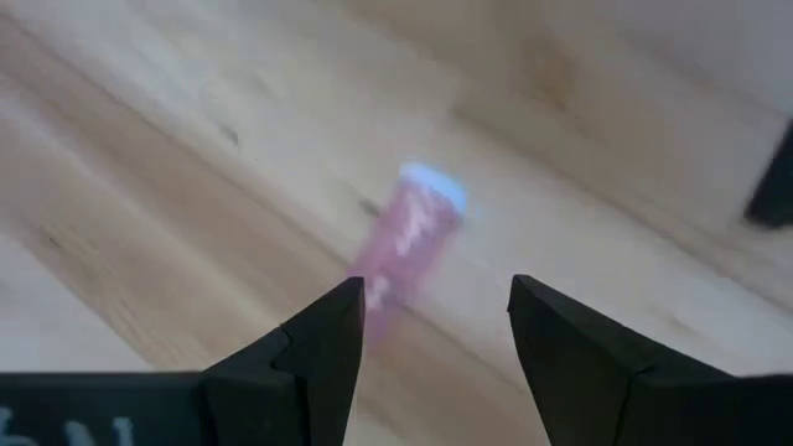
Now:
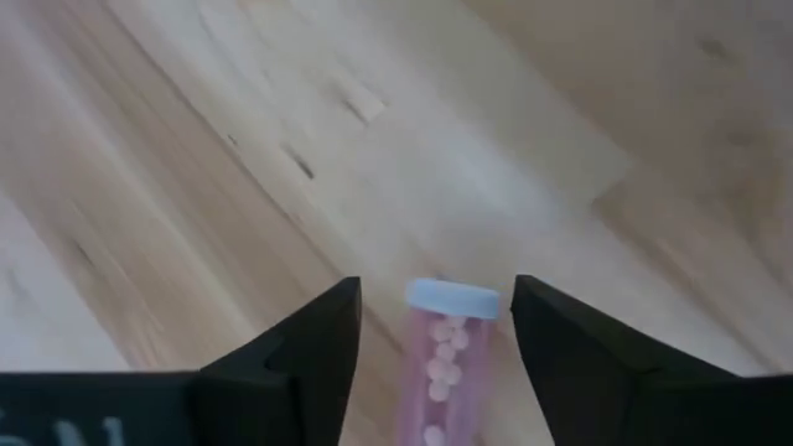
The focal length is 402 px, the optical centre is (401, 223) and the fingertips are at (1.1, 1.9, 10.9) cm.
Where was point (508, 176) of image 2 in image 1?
[383, 105]
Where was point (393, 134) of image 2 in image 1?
[294, 97]
